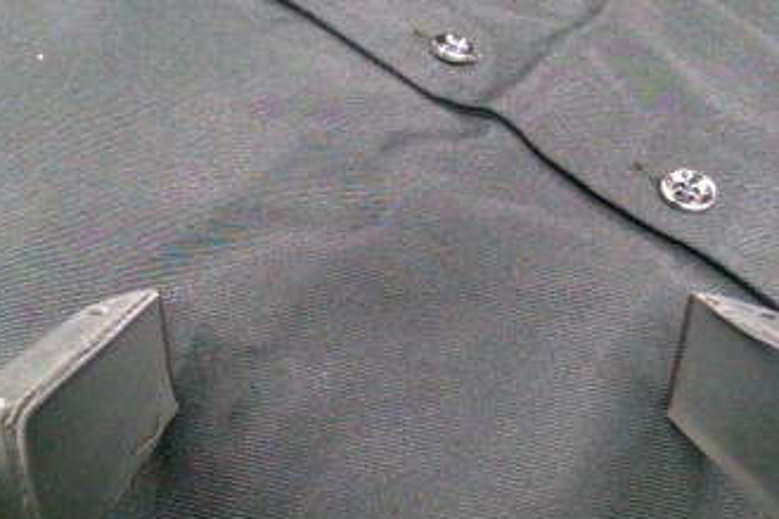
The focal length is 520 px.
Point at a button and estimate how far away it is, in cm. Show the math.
Position in the image: (687, 188)
Edges: (662, 177), (713, 203)
Span in pixels = √((713 − 662)² + (203 − 177)²) = 57 px
Actual span ≈ 1.2 cm
Distance = focal length × actual span / span in pixels = 520 × 1.2 / 57 = 10.9 cm
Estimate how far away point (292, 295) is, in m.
0.103
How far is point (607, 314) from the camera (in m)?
0.100
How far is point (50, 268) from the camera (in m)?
0.106
